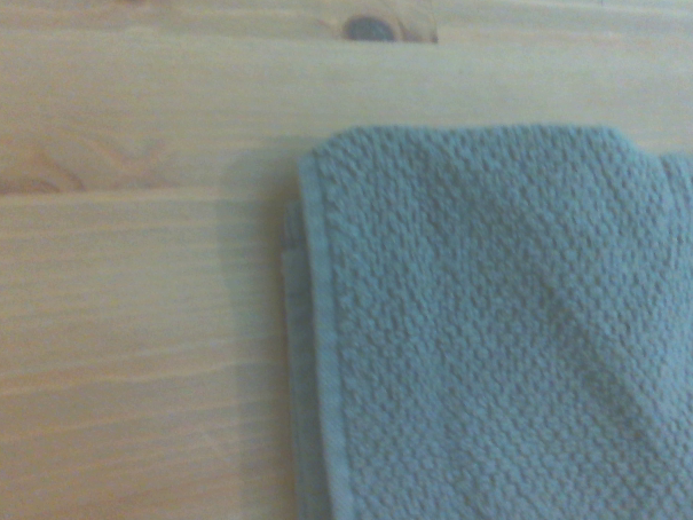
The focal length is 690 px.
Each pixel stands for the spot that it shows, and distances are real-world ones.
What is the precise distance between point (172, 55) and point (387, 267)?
8.5 cm

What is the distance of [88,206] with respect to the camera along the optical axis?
18.4 cm

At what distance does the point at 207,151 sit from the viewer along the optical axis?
0.198m

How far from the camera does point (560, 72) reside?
0.819 feet

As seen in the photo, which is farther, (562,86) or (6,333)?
(562,86)

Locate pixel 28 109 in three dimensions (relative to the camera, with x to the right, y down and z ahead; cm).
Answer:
(-8.2, -3.9, 18.2)

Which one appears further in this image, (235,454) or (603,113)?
(603,113)

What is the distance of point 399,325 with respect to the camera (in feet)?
0.616

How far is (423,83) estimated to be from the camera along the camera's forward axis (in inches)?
8.99

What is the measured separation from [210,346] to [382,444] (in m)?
0.054

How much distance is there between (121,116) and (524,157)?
0.373ft

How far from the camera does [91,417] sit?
178mm

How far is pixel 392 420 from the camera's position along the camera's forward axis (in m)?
0.185

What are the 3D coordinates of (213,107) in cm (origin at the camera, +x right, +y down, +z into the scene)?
(-3.8, -4.4, 20.0)

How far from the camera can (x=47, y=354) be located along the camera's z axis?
176 mm

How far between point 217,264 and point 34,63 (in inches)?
2.75

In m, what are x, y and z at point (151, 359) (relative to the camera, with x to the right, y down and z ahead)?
(-0.051, 0.026, 0.185)

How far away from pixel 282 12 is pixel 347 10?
0.022m

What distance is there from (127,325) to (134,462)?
0.035 metres

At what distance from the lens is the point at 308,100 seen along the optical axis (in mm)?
212
